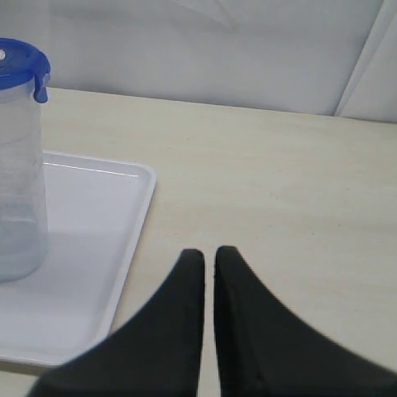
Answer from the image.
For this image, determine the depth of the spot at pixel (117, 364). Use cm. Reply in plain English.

Estimated at 6.1cm.

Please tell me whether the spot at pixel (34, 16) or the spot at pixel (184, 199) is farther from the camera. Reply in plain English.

That would be the spot at pixel (34, 16).

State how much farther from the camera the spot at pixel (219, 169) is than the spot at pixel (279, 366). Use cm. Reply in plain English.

The spot at pixel (219, 169) sits 47.7cm further back.

